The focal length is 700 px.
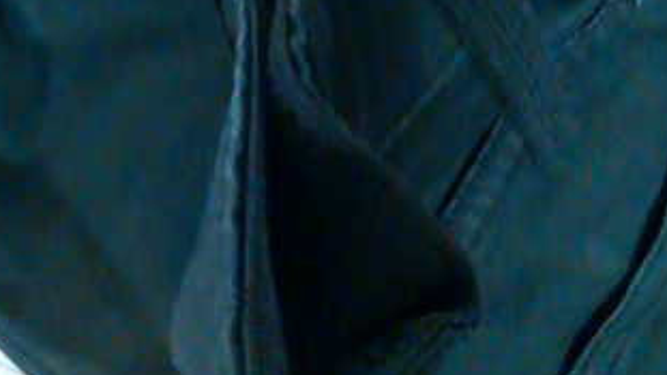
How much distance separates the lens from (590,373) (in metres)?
0.263

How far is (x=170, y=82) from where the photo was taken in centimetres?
28.4

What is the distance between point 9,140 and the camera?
0.284m

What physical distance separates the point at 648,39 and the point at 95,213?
22.5cm

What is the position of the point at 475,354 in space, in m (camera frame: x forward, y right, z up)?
(0.259, 0.051, -0.061)

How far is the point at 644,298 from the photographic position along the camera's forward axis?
0.263 m

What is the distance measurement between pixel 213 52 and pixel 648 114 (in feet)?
0.556

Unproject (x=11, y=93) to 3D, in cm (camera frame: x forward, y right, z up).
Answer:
(28.4, -13.7, 4.0)

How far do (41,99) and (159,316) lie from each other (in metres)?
0.104

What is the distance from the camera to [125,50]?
0.283m

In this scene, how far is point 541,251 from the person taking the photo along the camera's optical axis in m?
0.261

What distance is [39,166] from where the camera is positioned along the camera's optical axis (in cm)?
28.5

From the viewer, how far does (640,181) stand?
265mm

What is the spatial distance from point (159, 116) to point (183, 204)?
0.038 metres

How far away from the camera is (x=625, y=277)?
26.4 centimetres

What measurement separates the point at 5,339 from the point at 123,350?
0.180ft

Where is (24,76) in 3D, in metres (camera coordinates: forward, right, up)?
(0.284, -0.131, 0.047)
